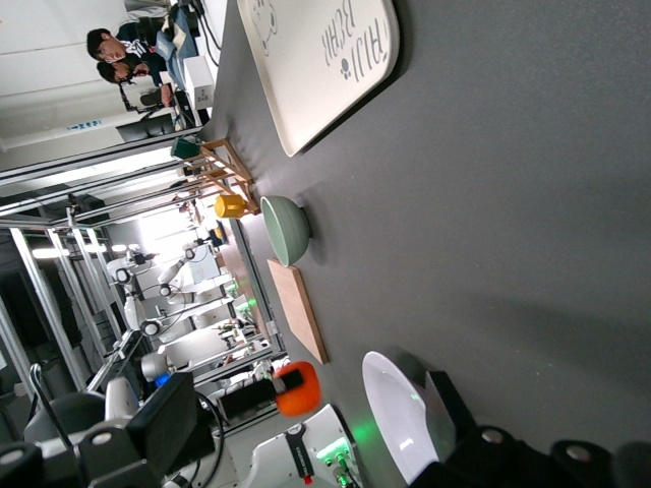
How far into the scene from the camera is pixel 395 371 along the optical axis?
44.0 cm

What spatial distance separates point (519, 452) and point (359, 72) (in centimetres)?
33.5

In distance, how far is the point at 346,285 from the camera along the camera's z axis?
0.612 metres

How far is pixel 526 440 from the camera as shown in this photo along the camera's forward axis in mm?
315

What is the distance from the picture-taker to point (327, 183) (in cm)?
54.1

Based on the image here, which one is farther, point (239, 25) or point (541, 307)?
point (239, 25)

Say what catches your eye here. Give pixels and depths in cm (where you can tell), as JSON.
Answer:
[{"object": "plate", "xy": [397, 417], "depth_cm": 54.6}, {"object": "orange", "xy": [297, 388]}]

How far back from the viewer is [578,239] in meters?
0.211

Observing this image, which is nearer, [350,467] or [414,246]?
[414,246]

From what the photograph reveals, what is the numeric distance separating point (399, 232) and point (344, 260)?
0.644 feet

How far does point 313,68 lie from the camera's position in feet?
1.465

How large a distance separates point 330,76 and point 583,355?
0.342m

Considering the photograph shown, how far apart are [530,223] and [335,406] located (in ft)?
2.998

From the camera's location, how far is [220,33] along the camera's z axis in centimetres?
86.5

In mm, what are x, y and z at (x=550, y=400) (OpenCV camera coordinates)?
(155, 108, 272)

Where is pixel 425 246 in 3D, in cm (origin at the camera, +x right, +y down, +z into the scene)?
(8.8, 0.1, 35.9)

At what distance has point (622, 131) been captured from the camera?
0.173 meters

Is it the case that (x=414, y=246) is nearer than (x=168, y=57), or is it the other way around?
(x=414, y=246)
